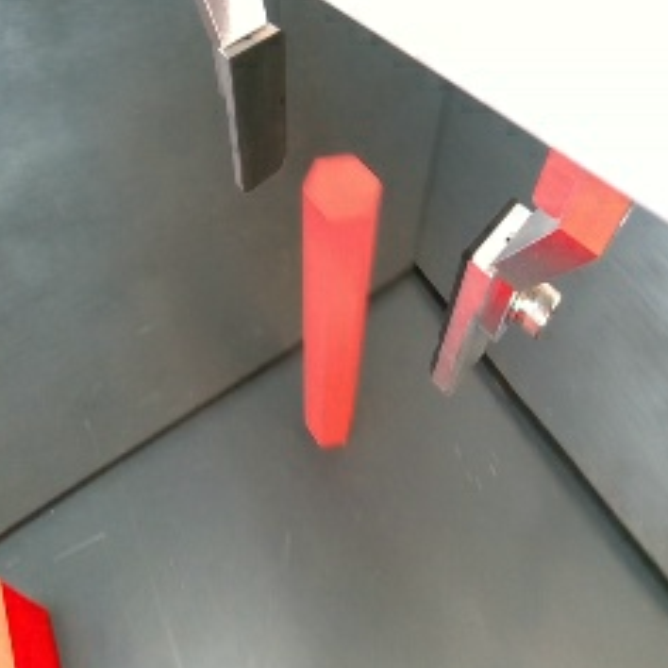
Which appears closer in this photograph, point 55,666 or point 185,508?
point 55,666

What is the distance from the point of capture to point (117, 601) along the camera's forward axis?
0.803 ft

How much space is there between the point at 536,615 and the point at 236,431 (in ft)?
0.66

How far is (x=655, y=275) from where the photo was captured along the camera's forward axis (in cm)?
27.5

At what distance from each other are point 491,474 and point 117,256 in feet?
0.85

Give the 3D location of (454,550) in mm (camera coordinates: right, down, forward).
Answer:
(73, 99, 269)

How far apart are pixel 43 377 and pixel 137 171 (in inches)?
4.25

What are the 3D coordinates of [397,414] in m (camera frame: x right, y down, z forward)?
(0.044, 0.042, 0.311)

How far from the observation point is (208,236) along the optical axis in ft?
0.95

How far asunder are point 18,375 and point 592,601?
1.142 feet

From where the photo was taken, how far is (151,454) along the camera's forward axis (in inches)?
11.27

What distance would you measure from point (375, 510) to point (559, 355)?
146 mm

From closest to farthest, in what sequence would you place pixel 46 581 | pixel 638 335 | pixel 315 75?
pixel 46 581
pixel 638 335
pixel 315 75

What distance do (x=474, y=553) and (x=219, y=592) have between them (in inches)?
6.00

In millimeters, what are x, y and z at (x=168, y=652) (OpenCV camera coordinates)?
(-90, 130, 235)

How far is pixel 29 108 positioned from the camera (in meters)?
0.24

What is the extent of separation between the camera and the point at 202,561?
0.26m

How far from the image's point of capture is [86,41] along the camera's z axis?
249 millimetres

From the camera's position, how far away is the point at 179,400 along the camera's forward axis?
11.45 inches

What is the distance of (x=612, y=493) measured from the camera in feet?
0.90

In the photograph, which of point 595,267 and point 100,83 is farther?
point 595,267

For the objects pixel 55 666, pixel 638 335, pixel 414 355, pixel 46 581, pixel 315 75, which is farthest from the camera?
pixel 414 355

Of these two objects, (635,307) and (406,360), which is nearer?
(635,307)
